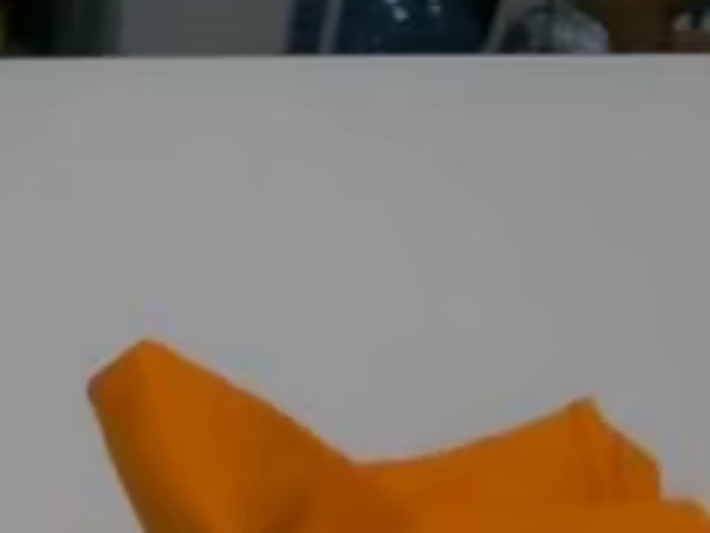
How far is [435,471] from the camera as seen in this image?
0.395 metres

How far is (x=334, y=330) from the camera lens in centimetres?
46.0

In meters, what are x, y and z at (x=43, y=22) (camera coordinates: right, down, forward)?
(-0.577, -0.452, 1.816)

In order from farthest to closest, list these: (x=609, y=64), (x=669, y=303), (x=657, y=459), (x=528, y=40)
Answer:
(x=528, y=40), (x=609, y=64), (x=669, y=303), (x=657, y=459)

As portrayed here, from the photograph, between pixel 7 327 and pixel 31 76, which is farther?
pixel 31 76

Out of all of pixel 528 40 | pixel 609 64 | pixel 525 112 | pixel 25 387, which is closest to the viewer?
pixel 25 387

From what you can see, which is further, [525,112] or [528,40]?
[528,40]

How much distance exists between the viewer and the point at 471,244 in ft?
1.766

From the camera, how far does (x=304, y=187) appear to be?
0.547 metres

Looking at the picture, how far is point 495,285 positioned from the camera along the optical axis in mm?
514

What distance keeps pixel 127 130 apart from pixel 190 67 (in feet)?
0.291

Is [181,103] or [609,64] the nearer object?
[181,103]

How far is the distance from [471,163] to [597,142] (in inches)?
3.80

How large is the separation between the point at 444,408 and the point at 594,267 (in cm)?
14.9

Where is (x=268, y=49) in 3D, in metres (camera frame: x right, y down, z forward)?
(-0.155, -0.368, 1.744)

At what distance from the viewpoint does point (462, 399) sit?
17.45 inches

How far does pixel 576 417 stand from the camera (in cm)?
43.2

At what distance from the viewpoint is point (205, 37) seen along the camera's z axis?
5.528 feet

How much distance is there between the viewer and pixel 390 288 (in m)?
0.493

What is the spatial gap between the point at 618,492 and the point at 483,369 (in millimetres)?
81

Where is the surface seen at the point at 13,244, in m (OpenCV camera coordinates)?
(-0.162, -0.012, 0.455)

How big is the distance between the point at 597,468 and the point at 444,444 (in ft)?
0.201

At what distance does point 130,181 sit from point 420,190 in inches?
6.35
